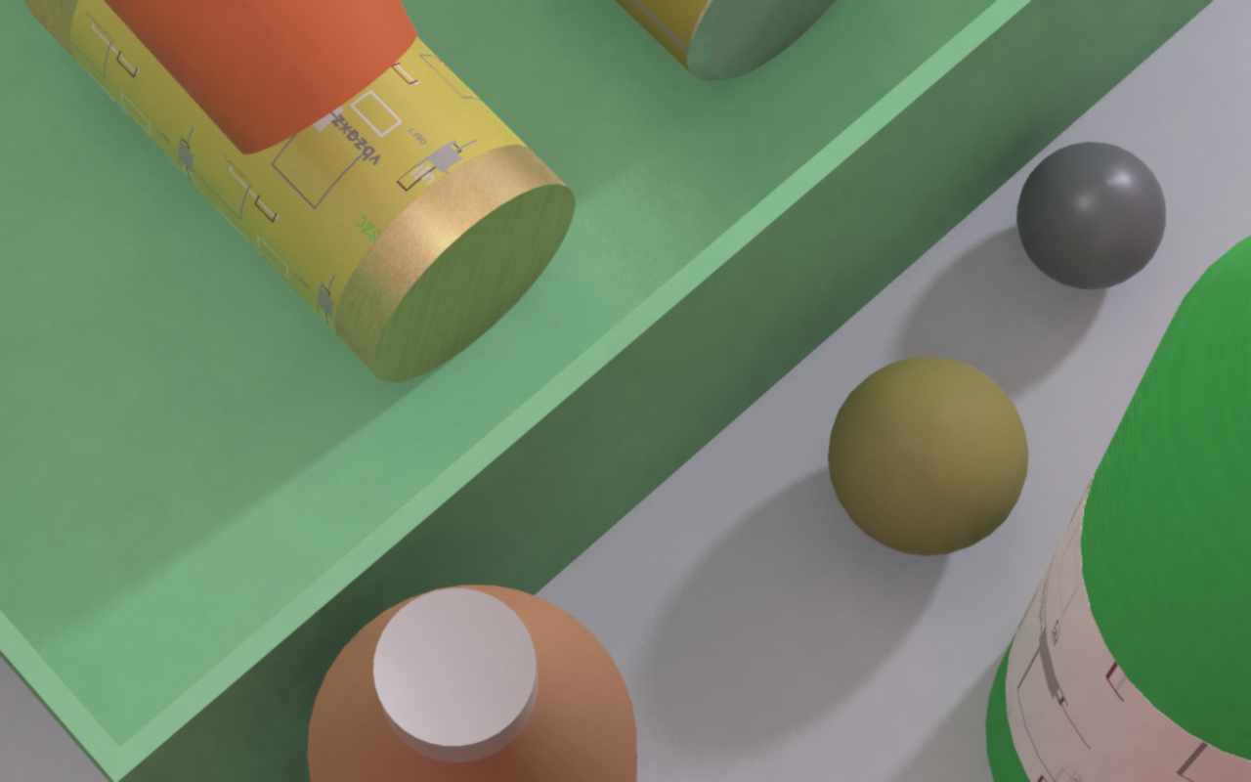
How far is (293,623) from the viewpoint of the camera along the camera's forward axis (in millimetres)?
577

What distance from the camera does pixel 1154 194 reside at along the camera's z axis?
0.709 m

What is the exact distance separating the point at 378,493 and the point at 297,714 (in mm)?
99

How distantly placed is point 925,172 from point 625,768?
0.202 m

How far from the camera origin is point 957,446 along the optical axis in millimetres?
665

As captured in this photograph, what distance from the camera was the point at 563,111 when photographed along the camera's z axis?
751mm

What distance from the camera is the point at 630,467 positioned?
2.230 ft

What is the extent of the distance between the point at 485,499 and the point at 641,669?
0.353 feet

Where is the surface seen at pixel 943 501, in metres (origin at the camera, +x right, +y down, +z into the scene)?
(0.079, 0.028, 0.667)

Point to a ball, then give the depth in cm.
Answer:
(1091, 215), 70.1 cm

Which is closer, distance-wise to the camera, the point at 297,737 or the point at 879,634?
the point at 297,737

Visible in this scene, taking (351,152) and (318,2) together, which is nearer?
(318,2)

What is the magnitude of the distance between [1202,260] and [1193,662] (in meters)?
0.259

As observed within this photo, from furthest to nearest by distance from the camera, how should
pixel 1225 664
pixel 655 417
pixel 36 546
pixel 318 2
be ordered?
pixel 36 546 > pixel 655 417 > pixel 318 2 > pixel 1225 664

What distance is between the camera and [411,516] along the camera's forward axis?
0.585 meters

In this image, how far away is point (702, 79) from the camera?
734 mm

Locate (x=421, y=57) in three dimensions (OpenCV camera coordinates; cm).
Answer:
(-5.3, -8.6, 69.2)

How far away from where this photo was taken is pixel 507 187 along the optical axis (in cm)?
67.0
